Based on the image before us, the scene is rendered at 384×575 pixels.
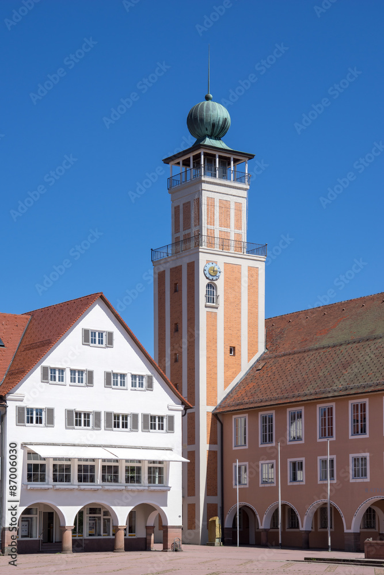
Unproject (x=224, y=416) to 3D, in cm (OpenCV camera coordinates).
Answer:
(216, 865, 7031)

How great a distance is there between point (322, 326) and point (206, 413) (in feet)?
31.7

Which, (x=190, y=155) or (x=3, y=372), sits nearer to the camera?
(x=3, y=372)

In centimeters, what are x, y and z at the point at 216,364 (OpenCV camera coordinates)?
(168, 523, 7150)

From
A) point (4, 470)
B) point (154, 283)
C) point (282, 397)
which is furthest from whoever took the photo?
point (154, 283)

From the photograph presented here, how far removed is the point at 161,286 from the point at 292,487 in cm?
1960

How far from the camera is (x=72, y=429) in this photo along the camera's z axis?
5703 centimetres

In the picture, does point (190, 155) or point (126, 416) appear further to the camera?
point (190, 155)

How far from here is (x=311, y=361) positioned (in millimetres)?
66500

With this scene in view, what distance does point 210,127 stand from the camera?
7694cm

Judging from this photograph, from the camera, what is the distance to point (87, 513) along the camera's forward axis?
58500 millimetres

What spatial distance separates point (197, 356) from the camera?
70938mm

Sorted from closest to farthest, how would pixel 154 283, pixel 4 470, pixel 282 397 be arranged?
pixel 4 470, pixel 282 397, pixel 154 283

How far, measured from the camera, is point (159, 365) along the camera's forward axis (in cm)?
7475

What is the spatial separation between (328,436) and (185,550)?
34.7 ft

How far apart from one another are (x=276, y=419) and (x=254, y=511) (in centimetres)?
676

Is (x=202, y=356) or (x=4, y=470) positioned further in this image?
(x=202, y=356)

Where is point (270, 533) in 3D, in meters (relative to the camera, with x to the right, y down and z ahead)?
(4.99, 15.71, 66.94)

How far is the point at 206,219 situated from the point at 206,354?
1001cm

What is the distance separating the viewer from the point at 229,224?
7581 cm

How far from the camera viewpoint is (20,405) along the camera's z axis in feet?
182

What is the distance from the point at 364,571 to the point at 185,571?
706 centimetres

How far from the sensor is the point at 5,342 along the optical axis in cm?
6072
